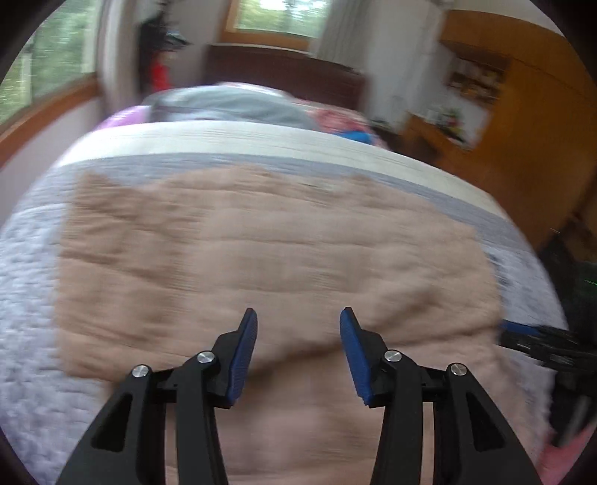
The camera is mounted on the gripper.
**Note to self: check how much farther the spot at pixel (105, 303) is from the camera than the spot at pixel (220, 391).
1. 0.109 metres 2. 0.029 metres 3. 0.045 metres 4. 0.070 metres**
4

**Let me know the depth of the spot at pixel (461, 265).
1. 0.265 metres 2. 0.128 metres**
1

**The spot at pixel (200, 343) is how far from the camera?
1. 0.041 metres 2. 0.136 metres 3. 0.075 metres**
2

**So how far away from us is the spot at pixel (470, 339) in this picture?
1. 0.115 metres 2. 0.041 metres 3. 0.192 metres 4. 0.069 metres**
3

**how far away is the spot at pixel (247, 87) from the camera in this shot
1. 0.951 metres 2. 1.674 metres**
2

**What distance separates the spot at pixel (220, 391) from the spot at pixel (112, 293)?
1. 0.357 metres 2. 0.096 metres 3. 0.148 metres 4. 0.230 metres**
3

